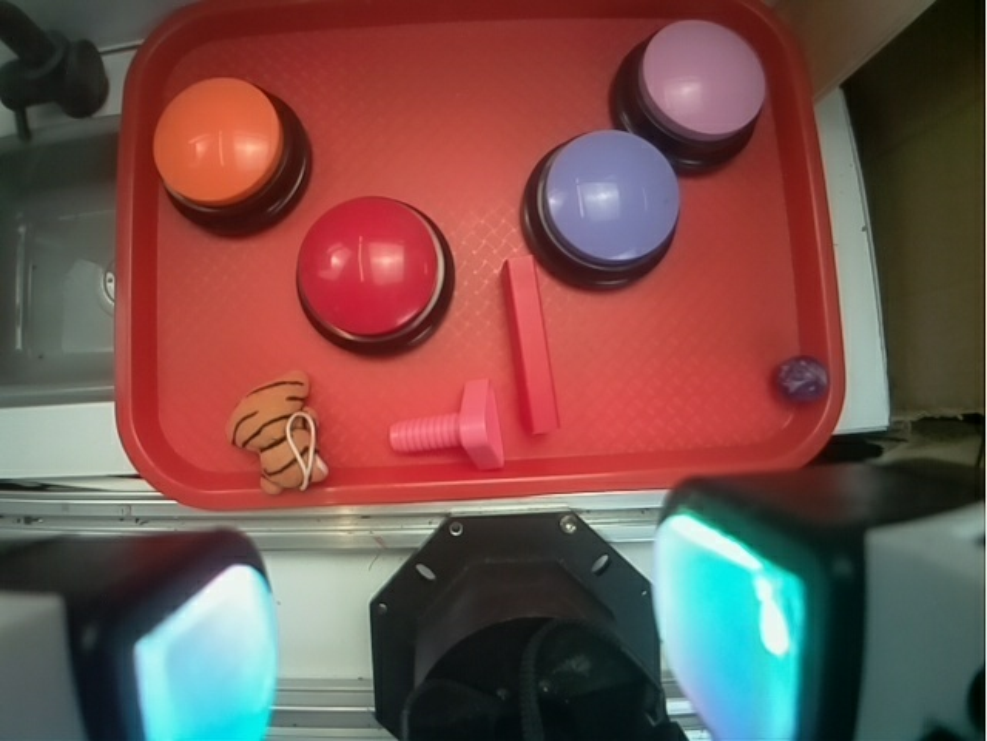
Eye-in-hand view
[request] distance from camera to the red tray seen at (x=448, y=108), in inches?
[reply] 11.8 in.
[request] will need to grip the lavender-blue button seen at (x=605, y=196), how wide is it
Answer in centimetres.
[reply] 7.5 cm.
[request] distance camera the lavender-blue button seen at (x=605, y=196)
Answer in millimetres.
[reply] 264 mm.
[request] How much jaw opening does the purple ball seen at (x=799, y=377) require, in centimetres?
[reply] 3.1 cm.
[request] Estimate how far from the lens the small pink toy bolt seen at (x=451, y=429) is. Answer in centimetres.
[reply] 26.8 cm.
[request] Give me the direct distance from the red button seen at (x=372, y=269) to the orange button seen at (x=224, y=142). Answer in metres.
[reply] 0.108 m.
